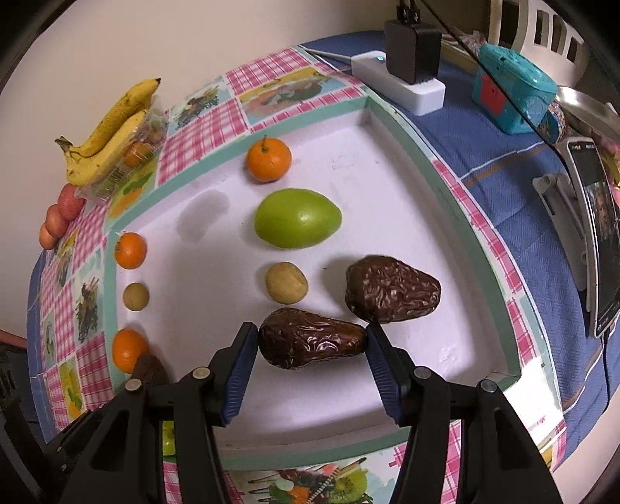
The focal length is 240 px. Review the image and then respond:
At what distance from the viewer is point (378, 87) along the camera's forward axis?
0.198 metres

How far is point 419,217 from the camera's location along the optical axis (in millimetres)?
148

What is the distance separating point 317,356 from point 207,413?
0.198ft

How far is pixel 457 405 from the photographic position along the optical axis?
0.061m

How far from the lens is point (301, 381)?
0.136 m

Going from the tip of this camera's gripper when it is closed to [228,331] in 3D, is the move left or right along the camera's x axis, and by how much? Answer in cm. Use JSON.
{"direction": "left", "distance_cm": 5.7}

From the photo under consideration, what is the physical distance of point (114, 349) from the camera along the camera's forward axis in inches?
5.50

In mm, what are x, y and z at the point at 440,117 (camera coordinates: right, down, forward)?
(131, -148, 175)

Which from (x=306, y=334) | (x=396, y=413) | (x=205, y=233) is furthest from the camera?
(x=205, y=233)

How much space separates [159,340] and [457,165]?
29.0 centimetres

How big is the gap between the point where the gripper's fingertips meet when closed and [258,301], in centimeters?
4.6

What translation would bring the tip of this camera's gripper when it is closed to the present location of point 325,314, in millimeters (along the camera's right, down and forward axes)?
(9, -7, 15)

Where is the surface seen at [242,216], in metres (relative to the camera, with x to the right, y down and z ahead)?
(-0.053, -0.040, 0.180)

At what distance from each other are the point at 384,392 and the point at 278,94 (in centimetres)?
30.2

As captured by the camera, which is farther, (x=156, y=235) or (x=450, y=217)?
(x=156, y=235)

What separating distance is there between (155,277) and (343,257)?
0.167 metres

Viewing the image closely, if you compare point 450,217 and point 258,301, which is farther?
point 258,301

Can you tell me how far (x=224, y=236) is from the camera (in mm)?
179

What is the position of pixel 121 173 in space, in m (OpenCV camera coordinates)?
(-0.279, -0.138, 0.252)

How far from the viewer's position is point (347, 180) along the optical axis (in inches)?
6.63

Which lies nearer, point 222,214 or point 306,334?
point 306,334

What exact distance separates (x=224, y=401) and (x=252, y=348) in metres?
0.041

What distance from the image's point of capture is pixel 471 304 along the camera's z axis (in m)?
0.124

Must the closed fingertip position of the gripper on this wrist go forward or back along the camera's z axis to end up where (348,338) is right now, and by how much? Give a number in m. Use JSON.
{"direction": "back", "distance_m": 0.020}

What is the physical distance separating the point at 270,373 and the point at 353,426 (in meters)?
0.063

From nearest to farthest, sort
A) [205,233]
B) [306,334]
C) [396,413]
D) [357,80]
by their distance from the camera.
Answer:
[396,413]
[306,334]
[205,233]
[357,80]

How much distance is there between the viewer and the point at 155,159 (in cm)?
25.4
